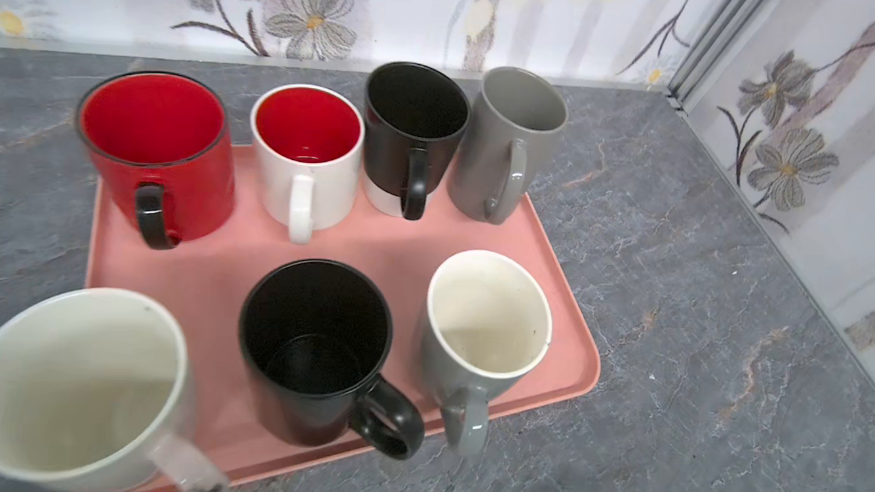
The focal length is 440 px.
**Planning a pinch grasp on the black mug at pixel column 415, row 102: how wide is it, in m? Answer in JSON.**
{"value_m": 0.075}

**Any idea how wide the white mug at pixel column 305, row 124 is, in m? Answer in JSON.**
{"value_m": 0.075}

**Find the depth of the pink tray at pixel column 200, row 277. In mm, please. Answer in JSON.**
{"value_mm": 337}

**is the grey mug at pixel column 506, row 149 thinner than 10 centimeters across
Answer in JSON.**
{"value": true}

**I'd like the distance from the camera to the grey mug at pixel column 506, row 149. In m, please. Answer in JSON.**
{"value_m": 0.364}

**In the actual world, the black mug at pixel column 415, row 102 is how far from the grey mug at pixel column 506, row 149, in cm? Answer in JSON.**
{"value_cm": 9.5}

